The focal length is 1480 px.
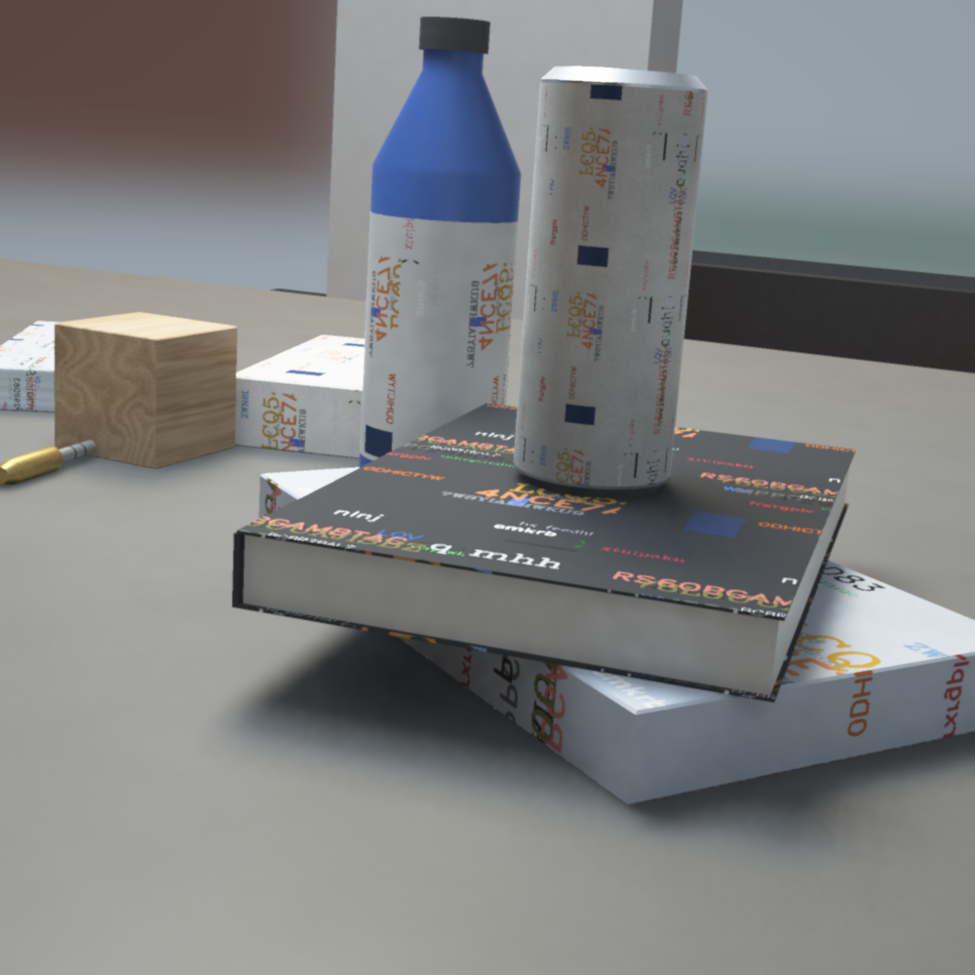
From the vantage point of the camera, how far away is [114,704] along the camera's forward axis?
41.5cm

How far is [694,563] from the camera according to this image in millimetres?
415

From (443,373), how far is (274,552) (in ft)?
0.767

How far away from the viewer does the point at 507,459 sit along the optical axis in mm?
525

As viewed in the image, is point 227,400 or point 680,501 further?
point 227,400

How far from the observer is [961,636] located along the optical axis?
0.440 metres

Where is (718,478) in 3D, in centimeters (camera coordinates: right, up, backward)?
(8.1, 0.3, -51.9)

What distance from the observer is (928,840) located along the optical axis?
0.366m

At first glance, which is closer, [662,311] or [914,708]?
[914,708]

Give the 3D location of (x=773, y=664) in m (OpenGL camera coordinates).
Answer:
(0.073, -0.045, -0.379)

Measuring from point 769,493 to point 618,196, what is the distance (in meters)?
0.117

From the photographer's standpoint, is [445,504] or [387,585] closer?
[387,585]

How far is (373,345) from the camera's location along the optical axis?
649mm

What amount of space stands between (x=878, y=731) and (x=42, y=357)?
54.9 centimetres

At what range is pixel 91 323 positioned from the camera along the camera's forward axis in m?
0.696

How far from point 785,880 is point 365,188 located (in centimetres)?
170.8

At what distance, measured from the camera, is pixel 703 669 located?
0.385 meters

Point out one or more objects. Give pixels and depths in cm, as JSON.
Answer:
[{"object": "block", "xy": [145, 387], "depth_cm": 67.2}, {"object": "book", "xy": [565, 558], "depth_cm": 41.1}]
